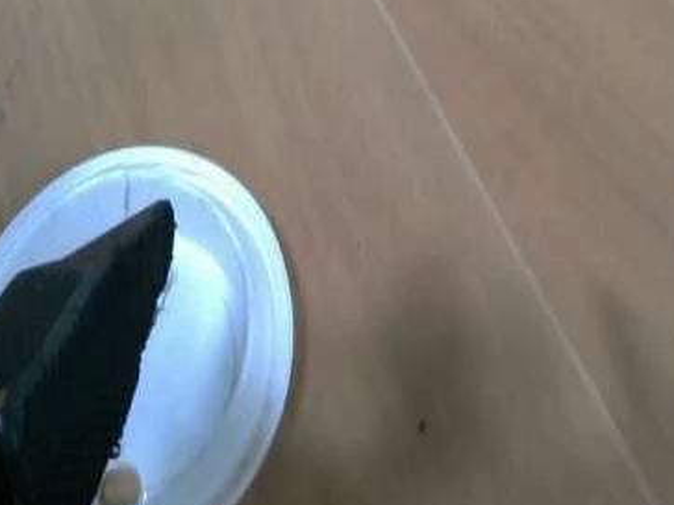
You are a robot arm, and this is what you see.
Between the spot at (547, 80) and the white lid at (178, 356), the more distant from the lens is the spot at (547, 80).
The spot at (578, 58) appears at a camera distance of 9 in.
The actual distance between the spot at (595, 71) and the white lid at (178, 356) is close to 7 in.
